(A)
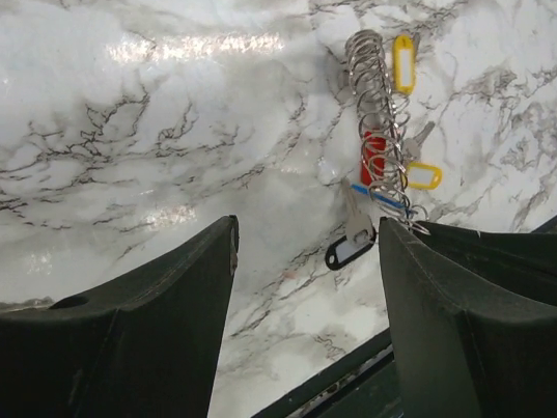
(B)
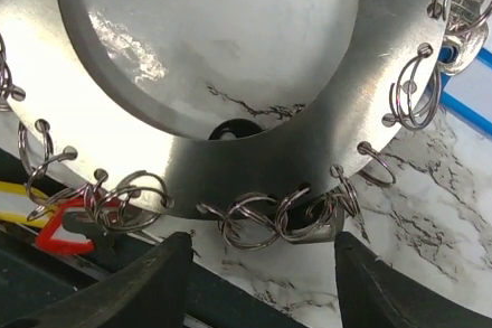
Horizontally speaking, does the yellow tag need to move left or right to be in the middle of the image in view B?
right
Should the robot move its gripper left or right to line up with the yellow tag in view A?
right
